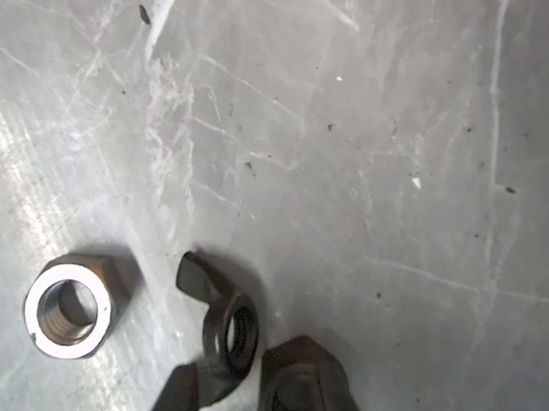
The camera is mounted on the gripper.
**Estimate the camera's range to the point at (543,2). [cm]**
13.2

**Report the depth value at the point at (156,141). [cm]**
13.5

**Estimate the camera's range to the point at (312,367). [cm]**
13.3

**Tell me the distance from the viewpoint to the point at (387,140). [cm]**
13.6

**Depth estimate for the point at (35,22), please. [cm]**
13.1

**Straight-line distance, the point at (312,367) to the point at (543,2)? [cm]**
11.9

